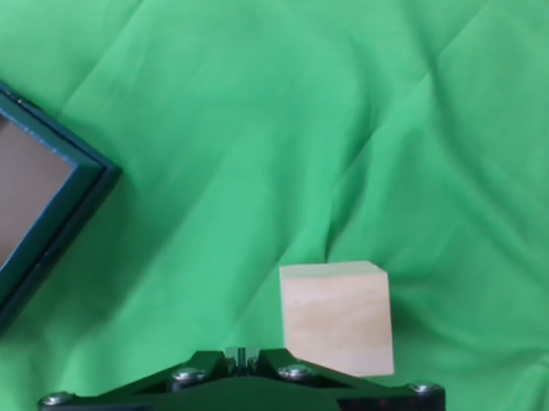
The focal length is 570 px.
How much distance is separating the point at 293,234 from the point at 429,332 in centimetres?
11.2

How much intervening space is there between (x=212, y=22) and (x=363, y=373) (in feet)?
0.798

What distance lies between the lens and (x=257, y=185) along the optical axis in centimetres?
38.7

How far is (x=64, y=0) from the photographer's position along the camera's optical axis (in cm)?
38.0

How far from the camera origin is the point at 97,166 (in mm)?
341

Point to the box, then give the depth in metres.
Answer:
(45,269), 0.376 metres

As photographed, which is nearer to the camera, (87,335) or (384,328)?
(384,328)

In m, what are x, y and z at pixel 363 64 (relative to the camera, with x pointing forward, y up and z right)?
(0.386, 0.094, 0.059)

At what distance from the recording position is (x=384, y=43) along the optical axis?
38.6 cm

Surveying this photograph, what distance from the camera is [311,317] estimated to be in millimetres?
331

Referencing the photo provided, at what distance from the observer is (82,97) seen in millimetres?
383

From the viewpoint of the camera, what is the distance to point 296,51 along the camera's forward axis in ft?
1.263

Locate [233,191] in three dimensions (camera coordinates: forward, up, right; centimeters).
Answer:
(38.7, 0.9, -2.8)

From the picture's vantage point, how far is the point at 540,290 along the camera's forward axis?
0.391 meters

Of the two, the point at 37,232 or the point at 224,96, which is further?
the point at 224,96

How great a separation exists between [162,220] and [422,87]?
195 mm

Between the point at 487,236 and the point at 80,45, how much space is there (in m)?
0.300
